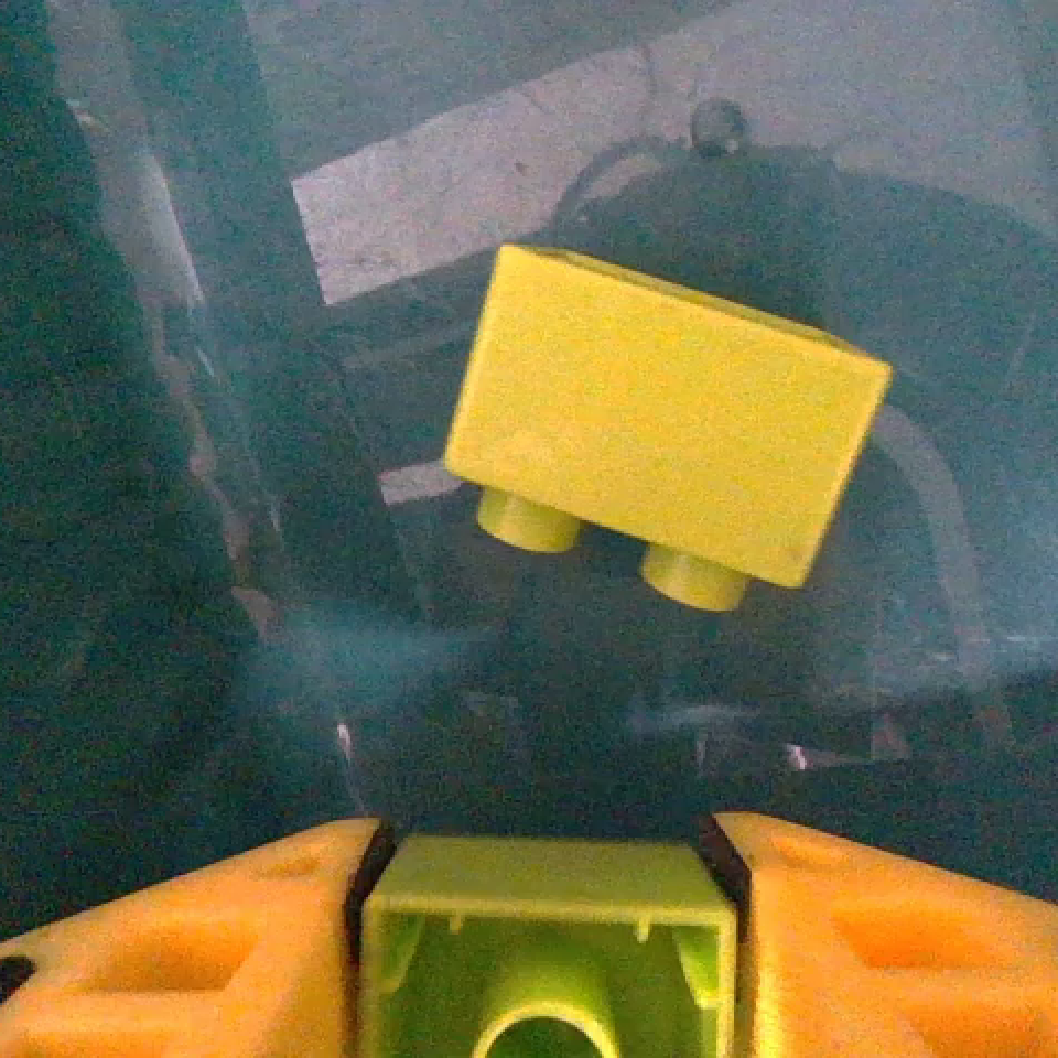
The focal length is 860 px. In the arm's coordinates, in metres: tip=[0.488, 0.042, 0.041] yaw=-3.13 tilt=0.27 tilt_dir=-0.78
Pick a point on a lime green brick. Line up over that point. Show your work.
Lime green brick: pixel (543, 951)
Where the gripper would land: (548, 856)
Error right in the picture ≈ 0.003 m
Error up in the picture ≈ 0.003 m
Picture right, in the arm's axes = (cos(yaw), sin(yaw)) = (cos(-3.13), sin(-3.13)) = (-1.000, -0.012)
Picture up, in the arm's axes = (-sin(yaw), cos(yaw)) = (0.012, -1.000)
Move = error right · picture right + error up · picture up = 0.003 · (-1.000, -0.012) + 0.003 · (0.012, -1.000) = (-0.003, -0.003) m
New position = tip + move = (0.488, 0.042) + (-0.003, -0.003) = (0.485, 0.039) m
Length of the move = √((-0.003)² + (-0.003)²) = 0.004 m
Lined up before the move (within 0.02 m)? 0.004 < 0.02, so yes
